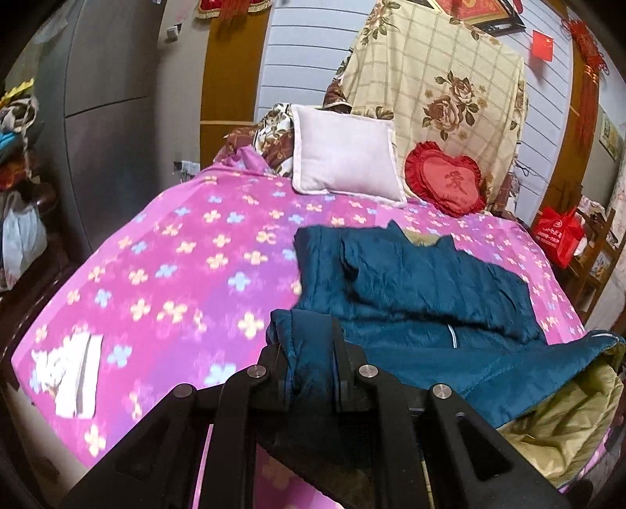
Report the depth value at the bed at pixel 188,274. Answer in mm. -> Depth: 376 mm.
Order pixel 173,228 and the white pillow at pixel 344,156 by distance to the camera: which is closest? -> Should be pixel 173,228.
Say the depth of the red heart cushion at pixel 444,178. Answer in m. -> The depth is 0.911 m.
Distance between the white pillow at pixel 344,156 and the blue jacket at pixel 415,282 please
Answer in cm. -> My estimate is 54.6 cm.
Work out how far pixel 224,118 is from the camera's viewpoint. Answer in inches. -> 41.4 in from the camera.
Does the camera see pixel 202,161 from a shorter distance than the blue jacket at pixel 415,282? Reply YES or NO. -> NO.
